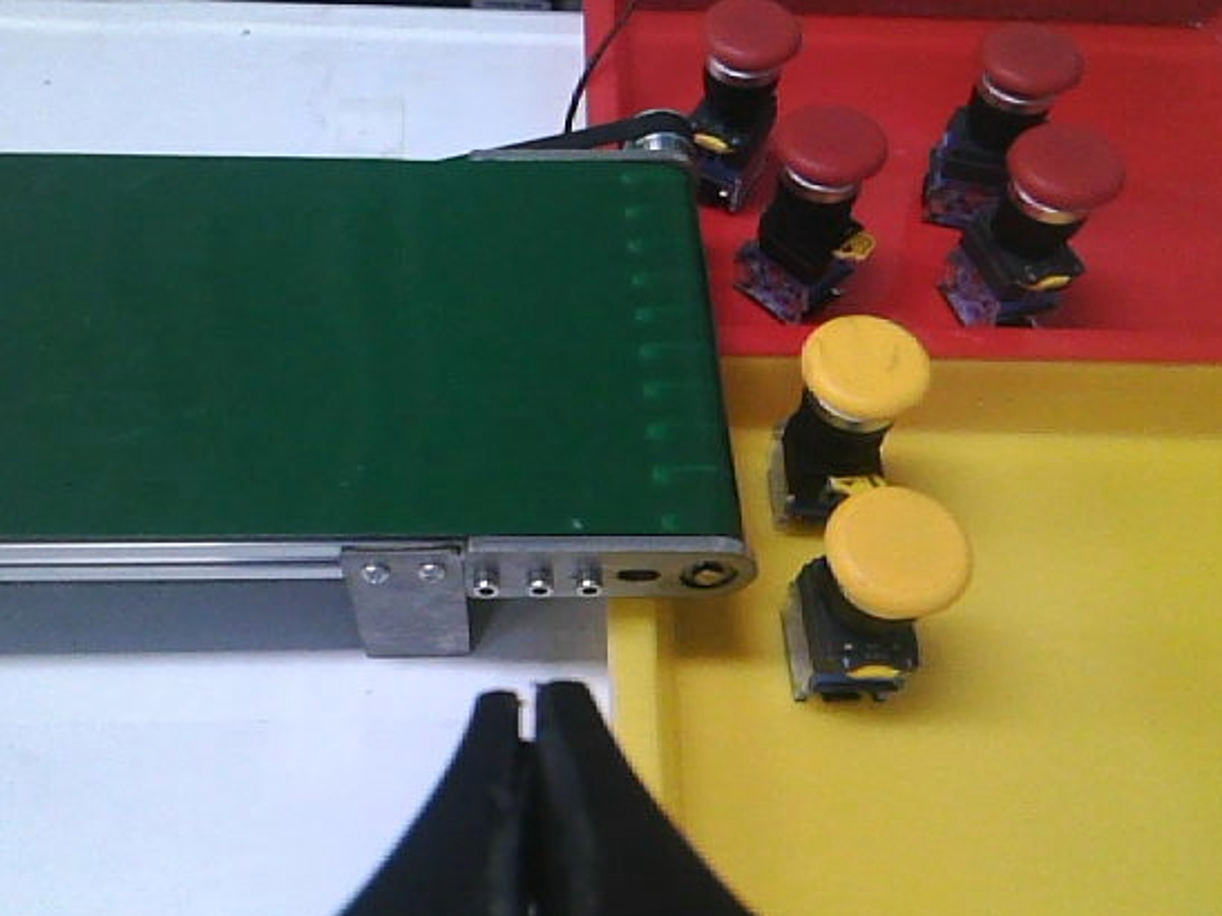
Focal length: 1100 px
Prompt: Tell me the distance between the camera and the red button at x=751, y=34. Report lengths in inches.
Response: 16.0 inches.

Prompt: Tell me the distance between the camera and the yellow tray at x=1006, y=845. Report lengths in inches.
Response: 12.7 inches.

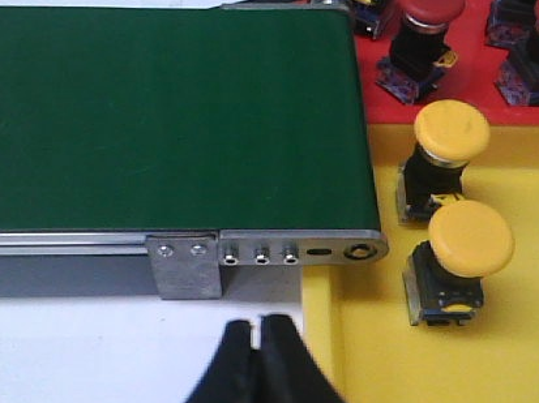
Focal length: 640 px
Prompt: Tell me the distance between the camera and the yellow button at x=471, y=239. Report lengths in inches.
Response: 11.3 inches.

